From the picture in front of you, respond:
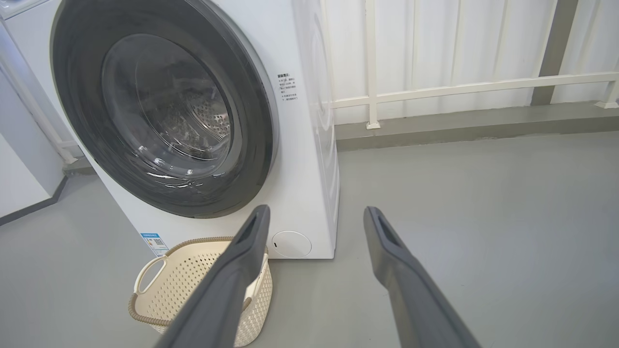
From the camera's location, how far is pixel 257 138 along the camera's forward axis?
428 millimetres

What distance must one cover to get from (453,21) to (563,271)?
1041 mm

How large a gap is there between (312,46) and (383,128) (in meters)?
0.831

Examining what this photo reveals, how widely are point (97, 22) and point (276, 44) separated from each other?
1.012ft

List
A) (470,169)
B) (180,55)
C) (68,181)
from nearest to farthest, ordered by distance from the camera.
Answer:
(180,55)
(470,169)
(68,181)

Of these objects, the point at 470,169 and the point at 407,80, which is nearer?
the point at 470,169

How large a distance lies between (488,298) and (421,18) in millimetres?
1109

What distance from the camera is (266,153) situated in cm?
43.9

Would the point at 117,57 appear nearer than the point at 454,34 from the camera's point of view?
Yes

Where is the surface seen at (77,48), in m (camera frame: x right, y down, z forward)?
(-0.427, -0.229, 0.416)

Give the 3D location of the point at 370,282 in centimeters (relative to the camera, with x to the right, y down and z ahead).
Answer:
(15.1, 26.7, 57.2)

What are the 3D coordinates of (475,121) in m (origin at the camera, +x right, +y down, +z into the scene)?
(0.813, -0.246, 1.135)

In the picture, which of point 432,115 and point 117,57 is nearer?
point 117,57

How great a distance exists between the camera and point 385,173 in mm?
1001

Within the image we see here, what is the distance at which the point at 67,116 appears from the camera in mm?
482

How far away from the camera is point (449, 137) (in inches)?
45.15

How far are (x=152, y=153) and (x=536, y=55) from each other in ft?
5.186

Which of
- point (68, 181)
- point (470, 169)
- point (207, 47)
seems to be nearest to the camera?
point (207, 47)

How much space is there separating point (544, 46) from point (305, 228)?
135.8 centimetres

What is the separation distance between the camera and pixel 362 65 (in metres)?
1.129

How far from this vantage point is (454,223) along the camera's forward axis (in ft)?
2.280

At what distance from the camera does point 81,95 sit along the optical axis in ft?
1.572

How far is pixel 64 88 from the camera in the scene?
465 mm
